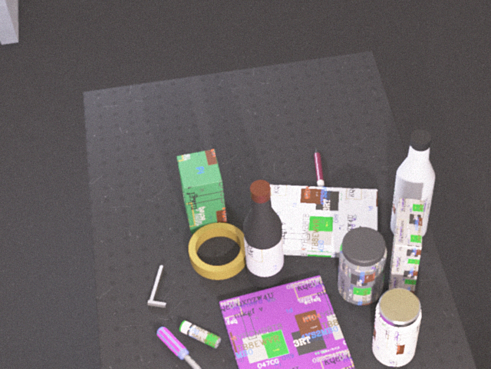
Q1. What's the depth to the book located at x=321, y=217? A rough figure will do.
A1. It's 5 feet away.

Q2. What's the depth to the box located at x=406, y=244? A rough figure will do.
A2. It's 5 feet away.

Q3. What's the depth to pixel x=28, y=161? A rough figure will do.
A3. It's 9 feet away.

Q4. What's the depth to pixel x=176, y=340? A rough figure will do.
A4. It's 5 feet away.

Q5. What's the depth to pixel x=281, y=306? A rough figure will do.
A5. It's 5 feet away.

Q6. What's the depth to the jar located at x=361, y=265? A rough figure will do.
A6. It's 5 feet away.

